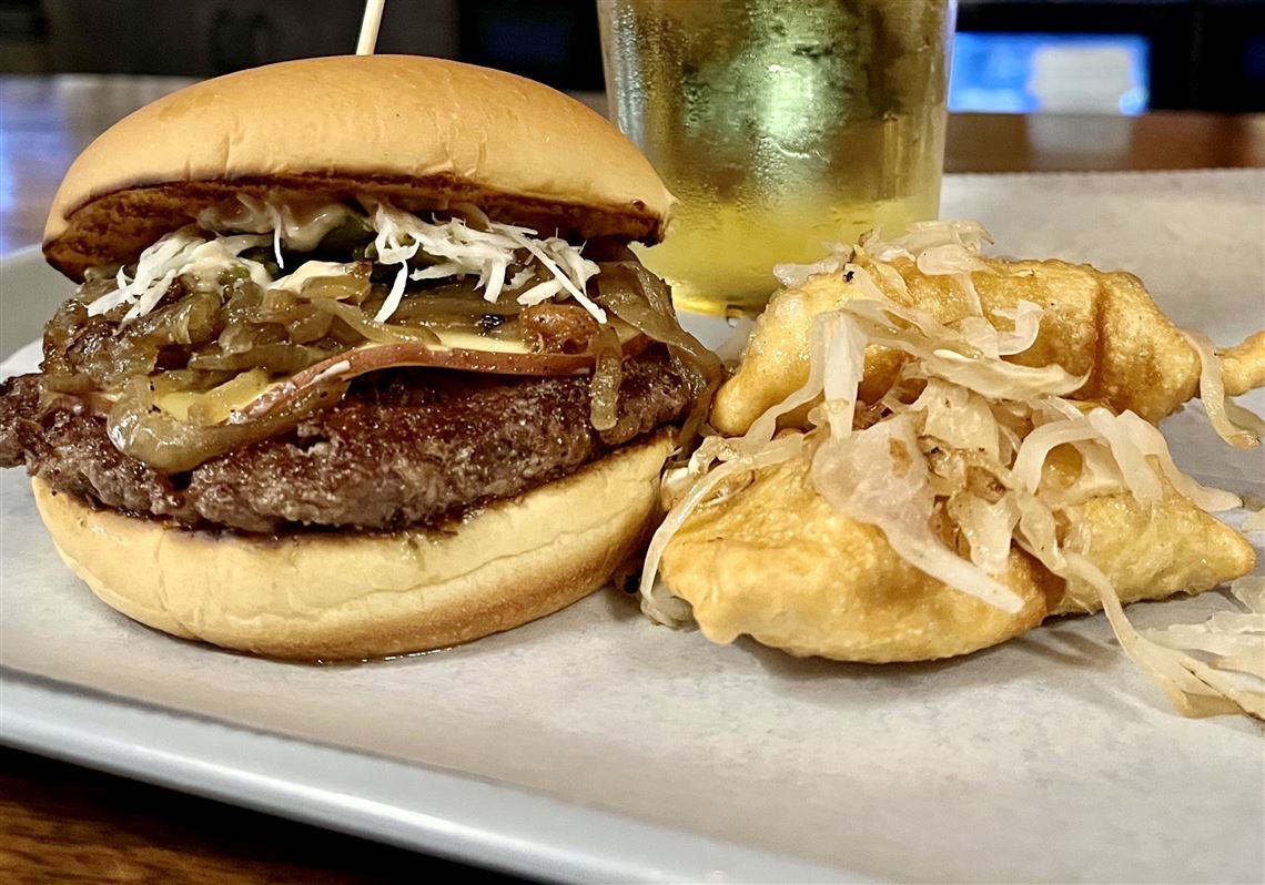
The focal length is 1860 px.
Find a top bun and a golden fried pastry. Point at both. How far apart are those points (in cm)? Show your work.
Top bun: at (353, 152), depth: about 30.4 cm
Golden fried pastry: at (902, 606), depth: about 29.6 cm
Difference in the image plane: about 11.5 cm
Depth difference = 30.4 - 29.6 = 0.8 cm
Distance = sqrt(difference in the image plane^2 + depth difference^2) = sqrt(11.5^2 + 0.8^2) = 11.5 cm
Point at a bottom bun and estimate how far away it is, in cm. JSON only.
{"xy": [366, 568], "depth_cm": 30.5}
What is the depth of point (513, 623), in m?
0.32
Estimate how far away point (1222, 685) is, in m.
0.29
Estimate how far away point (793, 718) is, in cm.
29.4
